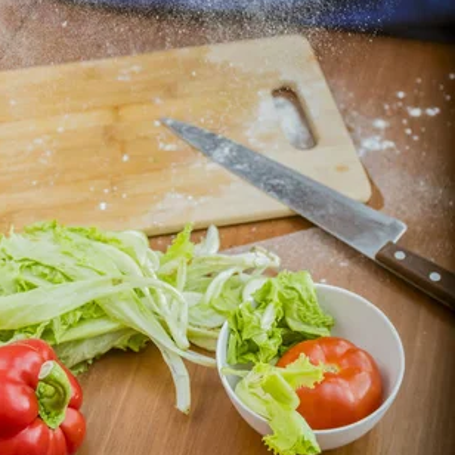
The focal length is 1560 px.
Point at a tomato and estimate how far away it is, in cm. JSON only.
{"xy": [337, 383], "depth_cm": 107.8}
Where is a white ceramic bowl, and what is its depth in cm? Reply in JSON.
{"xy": [353, 331], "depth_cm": 113.7}
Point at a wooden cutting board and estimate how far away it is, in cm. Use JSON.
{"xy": [138, 157], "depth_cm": 129.0}
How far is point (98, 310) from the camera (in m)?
1.156
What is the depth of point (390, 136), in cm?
131.2
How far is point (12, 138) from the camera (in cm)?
130.5
